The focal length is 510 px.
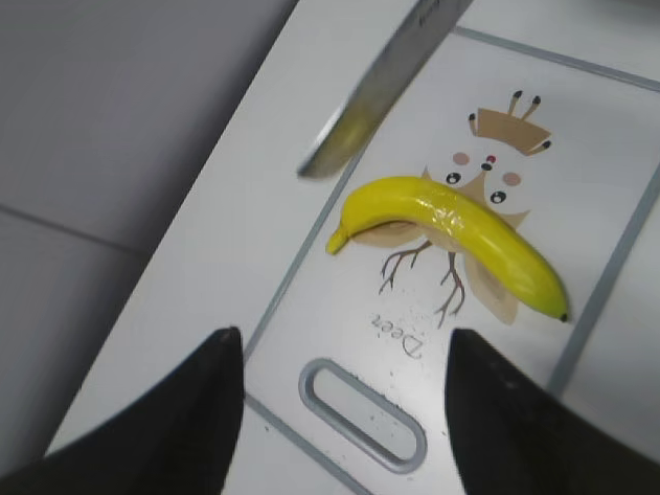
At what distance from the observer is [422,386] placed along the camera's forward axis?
0.385 meters

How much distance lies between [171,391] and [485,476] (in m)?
0.058

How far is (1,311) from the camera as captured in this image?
18.12 inches

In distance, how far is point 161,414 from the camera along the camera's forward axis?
0.082 m

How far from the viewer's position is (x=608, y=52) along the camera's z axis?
399 mm

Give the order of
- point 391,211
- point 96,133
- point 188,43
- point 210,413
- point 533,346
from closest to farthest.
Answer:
1. point 210,413
2. point 533,346
3. point 391,211
4. point 96,133
5. point 188,43

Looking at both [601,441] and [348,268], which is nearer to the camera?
[601,441]

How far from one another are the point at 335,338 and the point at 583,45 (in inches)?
12.11

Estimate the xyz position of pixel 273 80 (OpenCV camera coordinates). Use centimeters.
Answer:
(-5.8, -17.2, 52.4)

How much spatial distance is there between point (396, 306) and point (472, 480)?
12.02 inches

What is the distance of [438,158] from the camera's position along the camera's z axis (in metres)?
0.426

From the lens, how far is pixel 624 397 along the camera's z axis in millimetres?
342

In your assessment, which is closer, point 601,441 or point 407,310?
point 601,441

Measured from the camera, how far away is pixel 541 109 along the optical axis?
40.5cm

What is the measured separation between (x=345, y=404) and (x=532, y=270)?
0.571ft

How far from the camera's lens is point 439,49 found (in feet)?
1.490

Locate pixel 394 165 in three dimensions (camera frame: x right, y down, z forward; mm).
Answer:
(56, -70, 440)

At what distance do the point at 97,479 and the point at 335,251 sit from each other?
372 millimetres

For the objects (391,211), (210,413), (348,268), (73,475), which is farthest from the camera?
(348,268)

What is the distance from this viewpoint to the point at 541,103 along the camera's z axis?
407 mm

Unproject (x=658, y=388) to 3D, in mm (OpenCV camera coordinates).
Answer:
(211, 91, 337)

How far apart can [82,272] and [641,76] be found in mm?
516

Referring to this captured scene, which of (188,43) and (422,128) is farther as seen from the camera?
(188,43)
